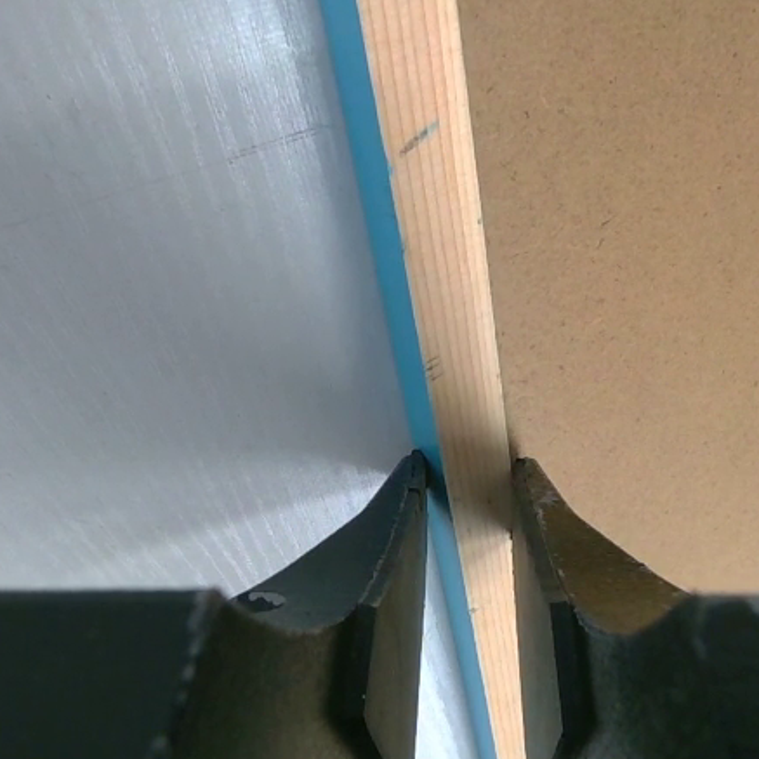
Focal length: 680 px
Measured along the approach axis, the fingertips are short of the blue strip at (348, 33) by 2.1 cm.
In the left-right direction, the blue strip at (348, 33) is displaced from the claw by 1.7 cm to the left.
